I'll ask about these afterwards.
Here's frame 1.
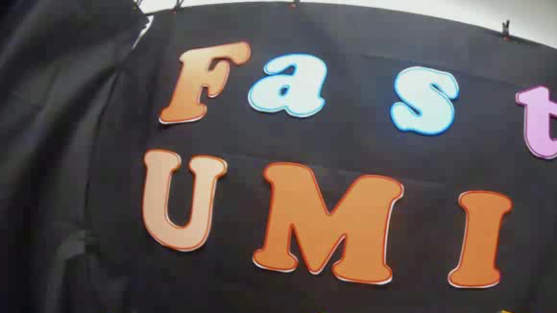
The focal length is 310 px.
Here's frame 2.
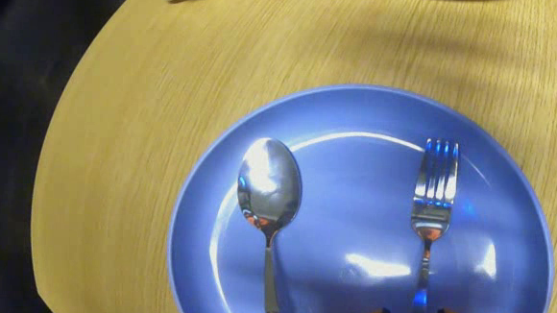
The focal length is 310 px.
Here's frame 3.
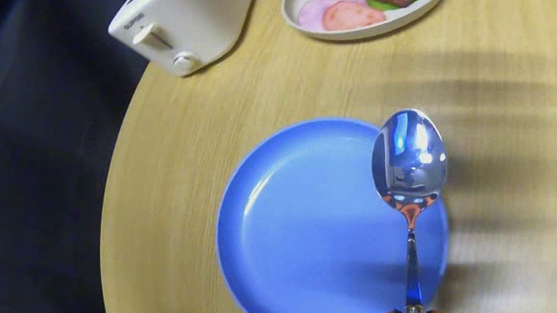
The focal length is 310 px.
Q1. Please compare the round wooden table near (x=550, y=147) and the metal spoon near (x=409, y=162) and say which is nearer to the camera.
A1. the metal spoon

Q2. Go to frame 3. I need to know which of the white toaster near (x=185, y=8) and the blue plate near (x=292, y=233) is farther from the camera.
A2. the white toaster

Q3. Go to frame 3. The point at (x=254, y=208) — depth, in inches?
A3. 12.2 inches

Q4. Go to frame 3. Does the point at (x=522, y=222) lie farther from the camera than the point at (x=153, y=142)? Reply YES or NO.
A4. NO

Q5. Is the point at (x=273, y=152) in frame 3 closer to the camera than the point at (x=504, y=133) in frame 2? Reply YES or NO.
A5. NO

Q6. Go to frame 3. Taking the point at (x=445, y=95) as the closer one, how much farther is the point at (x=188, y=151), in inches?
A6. 6.4 inches

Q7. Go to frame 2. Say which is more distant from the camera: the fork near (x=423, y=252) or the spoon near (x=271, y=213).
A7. the spoon

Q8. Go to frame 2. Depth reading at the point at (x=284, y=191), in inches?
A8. 7.2 inches

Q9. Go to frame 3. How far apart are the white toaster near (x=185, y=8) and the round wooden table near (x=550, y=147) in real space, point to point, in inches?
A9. 16.7 inches

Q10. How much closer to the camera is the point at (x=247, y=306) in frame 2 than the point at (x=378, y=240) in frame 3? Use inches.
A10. 2.2 inches

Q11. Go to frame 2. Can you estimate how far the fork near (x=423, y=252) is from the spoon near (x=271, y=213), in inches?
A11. 3.6 inches

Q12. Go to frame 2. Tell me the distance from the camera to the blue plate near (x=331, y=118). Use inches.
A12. 7.1 inches

